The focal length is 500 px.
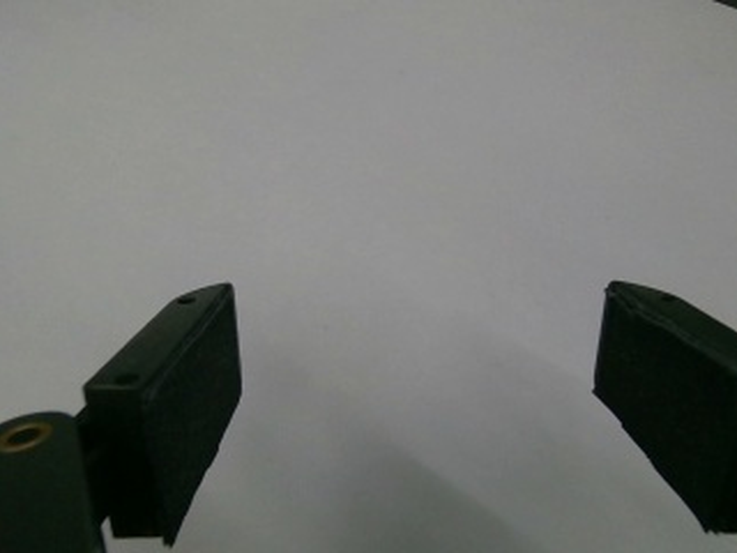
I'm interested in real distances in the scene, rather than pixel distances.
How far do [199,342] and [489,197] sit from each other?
14.7 cm

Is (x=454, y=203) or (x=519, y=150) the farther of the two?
(x=519, y=150)

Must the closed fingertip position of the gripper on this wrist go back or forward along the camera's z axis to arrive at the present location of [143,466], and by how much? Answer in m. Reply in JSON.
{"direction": "back", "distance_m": 0.047}

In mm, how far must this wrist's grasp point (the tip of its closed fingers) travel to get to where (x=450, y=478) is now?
50

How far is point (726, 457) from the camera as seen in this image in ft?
0.22

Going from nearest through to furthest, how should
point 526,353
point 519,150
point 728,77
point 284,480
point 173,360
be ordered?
point 173,360
point 284,480
point 526,353
point 519,150
point 728,77

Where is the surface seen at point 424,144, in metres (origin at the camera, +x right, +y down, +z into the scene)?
(0.024, -0.057, 0.214)

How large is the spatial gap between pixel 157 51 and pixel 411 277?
0.544 feet

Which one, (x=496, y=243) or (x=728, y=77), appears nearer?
(x=496, y=243)

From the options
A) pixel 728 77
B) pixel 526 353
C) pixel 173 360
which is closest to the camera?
pixel 173 360

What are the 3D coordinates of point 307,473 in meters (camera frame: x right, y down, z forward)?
(-0.016, 0.050, 0.128)

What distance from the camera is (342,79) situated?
237 mm

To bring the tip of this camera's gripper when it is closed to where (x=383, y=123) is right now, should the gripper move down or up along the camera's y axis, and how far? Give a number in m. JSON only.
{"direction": "up", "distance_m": 0.076}

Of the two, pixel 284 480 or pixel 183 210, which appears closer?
pixel 284 480

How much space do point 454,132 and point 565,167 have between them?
0.165 feet

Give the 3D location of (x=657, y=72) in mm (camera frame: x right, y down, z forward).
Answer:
(164, -115, 279)

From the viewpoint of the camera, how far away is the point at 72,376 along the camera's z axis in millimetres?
136

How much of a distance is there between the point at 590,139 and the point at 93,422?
233 millimetres

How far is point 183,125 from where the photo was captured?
0.20m

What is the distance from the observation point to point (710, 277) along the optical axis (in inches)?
7.35

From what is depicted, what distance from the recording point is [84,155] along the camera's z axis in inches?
7.33

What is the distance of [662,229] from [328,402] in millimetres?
152

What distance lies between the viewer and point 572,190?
20.8cm

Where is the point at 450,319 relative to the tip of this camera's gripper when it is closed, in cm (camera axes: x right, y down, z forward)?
(1.6, 0.5, 4.9)

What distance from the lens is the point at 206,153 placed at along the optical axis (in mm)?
195

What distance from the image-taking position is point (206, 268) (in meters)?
0.16

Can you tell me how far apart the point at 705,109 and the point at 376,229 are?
0.674 ft
